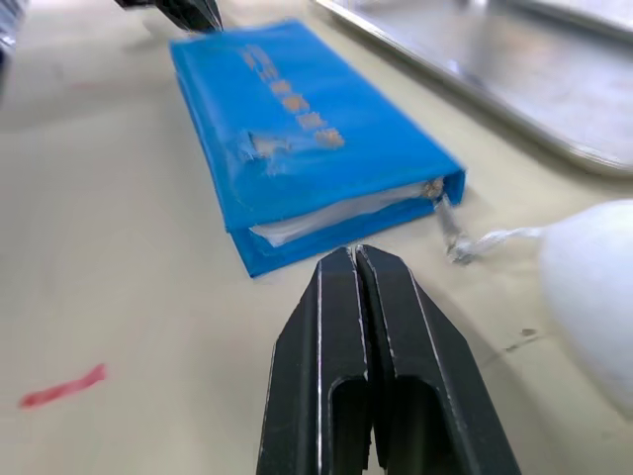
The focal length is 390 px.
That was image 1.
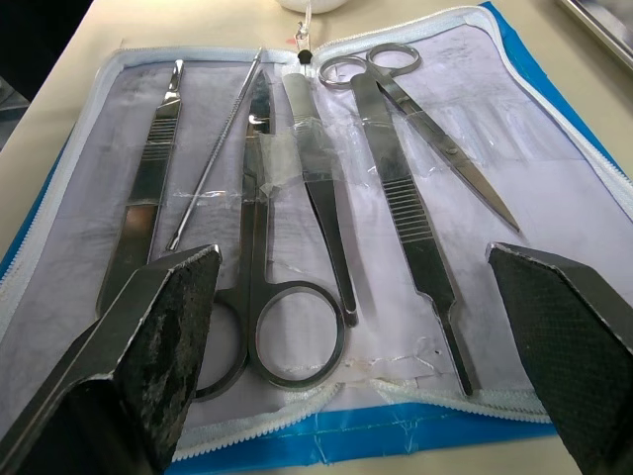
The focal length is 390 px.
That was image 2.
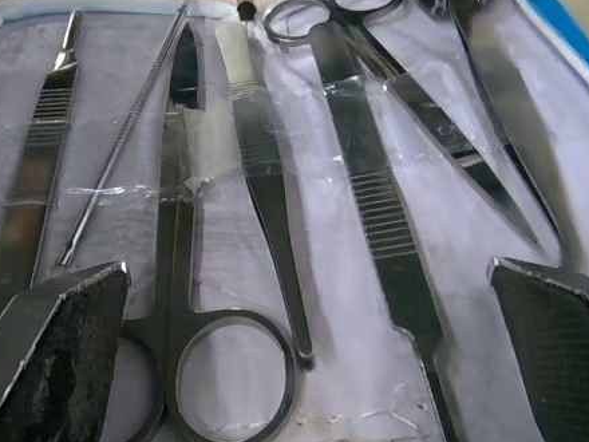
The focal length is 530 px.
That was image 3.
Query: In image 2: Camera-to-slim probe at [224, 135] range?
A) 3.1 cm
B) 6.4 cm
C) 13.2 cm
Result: C)
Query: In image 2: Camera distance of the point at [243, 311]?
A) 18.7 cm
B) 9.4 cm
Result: B)
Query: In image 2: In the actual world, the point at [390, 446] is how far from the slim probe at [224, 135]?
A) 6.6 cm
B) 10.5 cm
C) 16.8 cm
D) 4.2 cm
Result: B)
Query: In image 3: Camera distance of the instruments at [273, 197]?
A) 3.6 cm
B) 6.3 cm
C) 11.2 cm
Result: C)
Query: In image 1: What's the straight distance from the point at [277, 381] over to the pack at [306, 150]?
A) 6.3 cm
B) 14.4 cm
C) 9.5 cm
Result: C)
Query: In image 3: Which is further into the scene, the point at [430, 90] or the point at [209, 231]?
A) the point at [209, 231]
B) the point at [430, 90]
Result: B)
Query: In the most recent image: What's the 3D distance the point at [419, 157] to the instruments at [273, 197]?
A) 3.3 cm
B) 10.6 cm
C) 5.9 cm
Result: A)
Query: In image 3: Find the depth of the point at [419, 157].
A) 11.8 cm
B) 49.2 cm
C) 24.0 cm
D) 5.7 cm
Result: A)
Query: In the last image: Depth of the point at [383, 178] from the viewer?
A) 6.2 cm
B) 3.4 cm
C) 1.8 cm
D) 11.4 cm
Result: D)
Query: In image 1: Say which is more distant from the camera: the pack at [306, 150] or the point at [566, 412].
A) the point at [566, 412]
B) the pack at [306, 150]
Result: B)
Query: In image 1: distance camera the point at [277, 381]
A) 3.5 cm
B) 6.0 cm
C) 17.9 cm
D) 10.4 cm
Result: B)
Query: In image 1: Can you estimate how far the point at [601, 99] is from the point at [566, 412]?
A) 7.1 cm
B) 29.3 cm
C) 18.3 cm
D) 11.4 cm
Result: C)
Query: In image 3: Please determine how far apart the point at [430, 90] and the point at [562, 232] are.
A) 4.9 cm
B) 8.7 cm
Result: A)
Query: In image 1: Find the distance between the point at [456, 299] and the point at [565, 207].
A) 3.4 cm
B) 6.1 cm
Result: B)
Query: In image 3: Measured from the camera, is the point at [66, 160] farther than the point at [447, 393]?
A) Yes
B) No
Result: A)
